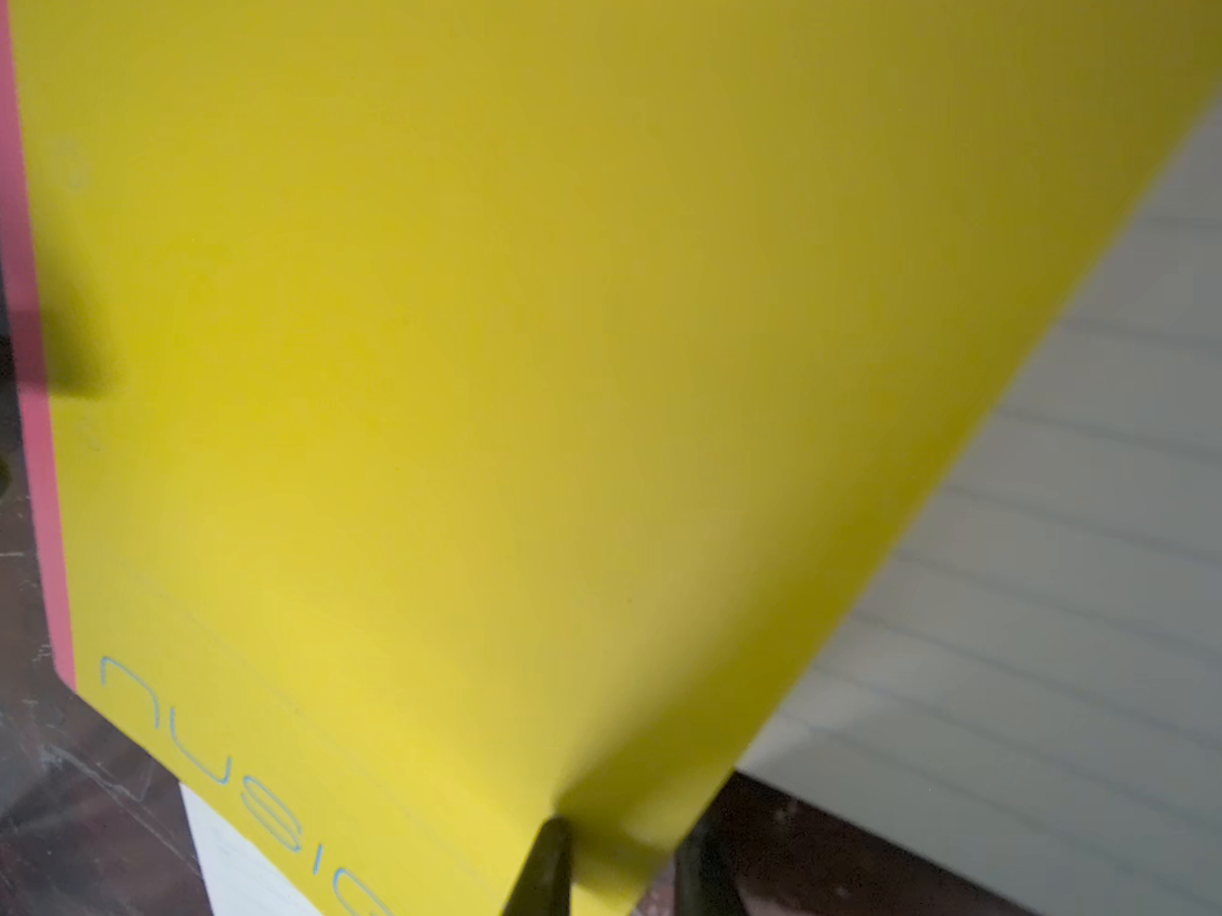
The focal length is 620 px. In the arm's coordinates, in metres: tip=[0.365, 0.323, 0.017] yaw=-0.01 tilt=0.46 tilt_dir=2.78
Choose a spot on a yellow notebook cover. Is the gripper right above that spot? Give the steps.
Yellow notebook cover: pixel (536, 282)
Where the gripper would land: (620, 849)
Gap right in the image ≈ -0.007 m
Gap up in the image ≈ 0.077 m
Image right, in the arm's axes = (cos(yaw), sin(yaw)) = (cos(-0.01), sin(-0.01)) = (1.000, -0.010)
Image up, in the arm's axes = (-sin(yaw), cos(yaw)) = (0.010, 1.000)
Move = gap right × image right + gap up × image up = -0.007 × (1.000, -0.010) + 0.077 × (0.010, 1.000) = (-0.006, 0.077) m
New position = tip + move = (0.365, 0.323) + (-0.006, 0.077) = (0.359, 0.400) m
Length of the move = √((-0.006)² + 0.077²) = 0.077 m
Lined up (within 0.02 m)? 0.077 ≥ 0.02, so no
